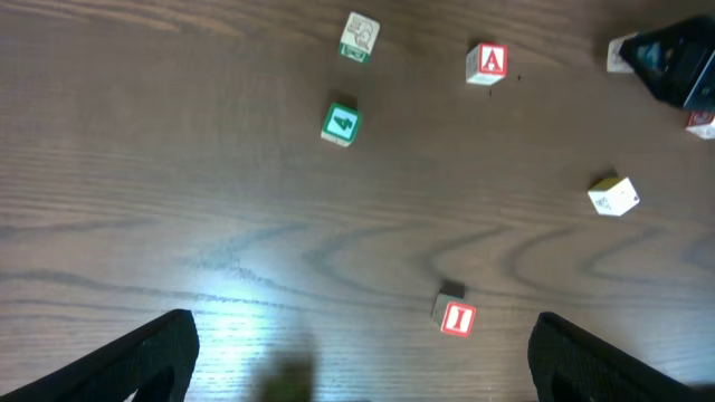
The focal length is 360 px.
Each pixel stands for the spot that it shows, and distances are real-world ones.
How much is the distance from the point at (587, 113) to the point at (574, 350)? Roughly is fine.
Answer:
Around 413 millimetres.
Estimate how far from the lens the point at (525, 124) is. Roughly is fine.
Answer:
Somewhere near 395 millimetres.
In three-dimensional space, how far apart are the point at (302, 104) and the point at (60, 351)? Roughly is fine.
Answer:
Roughly 322 millimetres in a straight line.
